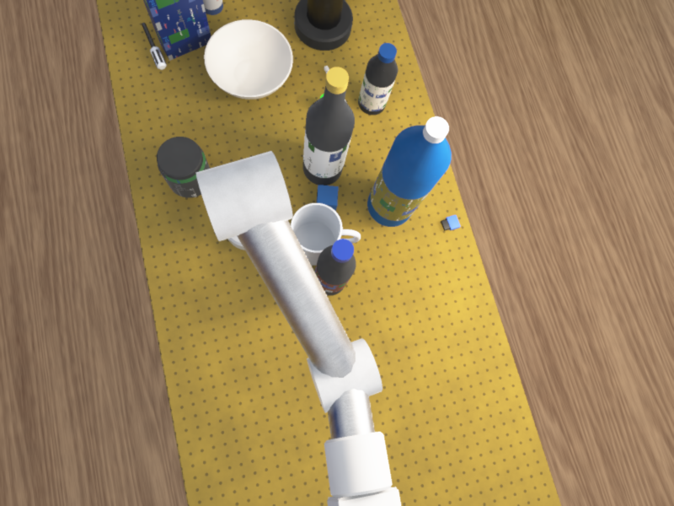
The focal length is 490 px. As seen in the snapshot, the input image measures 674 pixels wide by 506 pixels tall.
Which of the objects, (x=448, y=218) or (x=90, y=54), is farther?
(x=90, y=54)

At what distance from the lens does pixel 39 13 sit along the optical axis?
181.2 centimetres

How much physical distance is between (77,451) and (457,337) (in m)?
1.247

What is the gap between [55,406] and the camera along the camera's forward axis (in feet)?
4.977

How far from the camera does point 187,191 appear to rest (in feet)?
2.854

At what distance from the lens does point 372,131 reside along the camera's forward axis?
38.41 inches

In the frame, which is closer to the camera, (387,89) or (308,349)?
(308,349)

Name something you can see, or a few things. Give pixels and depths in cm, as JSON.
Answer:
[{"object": "mug", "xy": [318, 229], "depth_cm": 91.5}, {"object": "bowl", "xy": [248, 59], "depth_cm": 98.2}, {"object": "plug", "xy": [450, 223], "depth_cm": 93.7}, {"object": "bottle", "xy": [409, 172], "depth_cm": 70.1}]

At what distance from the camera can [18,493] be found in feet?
4.772

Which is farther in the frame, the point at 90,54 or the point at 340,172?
the point at 90,54

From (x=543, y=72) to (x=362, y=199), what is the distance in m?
1.414

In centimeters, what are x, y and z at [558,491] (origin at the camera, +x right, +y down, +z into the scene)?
(71.5, 76.9, 159.9)

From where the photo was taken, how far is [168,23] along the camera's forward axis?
88.0 cm

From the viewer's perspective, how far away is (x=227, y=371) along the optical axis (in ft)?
2.777

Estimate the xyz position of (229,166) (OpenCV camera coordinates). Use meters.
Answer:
(-0.097, -0.078, 0.447)

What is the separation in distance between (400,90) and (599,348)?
1252 millimetres

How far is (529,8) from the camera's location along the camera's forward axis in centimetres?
202.3

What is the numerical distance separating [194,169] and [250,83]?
252mm
